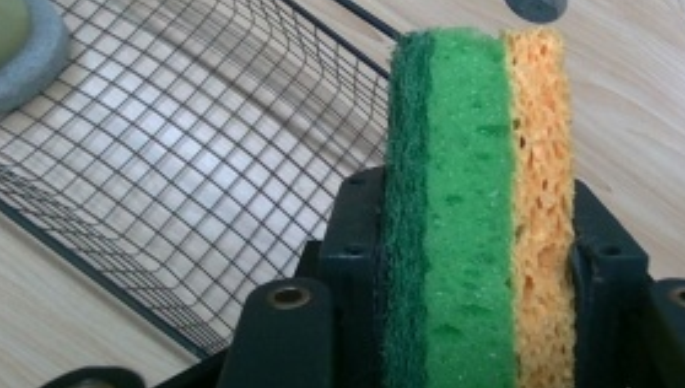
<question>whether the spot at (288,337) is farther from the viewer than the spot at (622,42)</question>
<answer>no</answer>
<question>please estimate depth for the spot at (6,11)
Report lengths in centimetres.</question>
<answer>28.9 centimetres</answer>
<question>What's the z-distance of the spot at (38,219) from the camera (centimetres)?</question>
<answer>29.6 centimetres</answer>
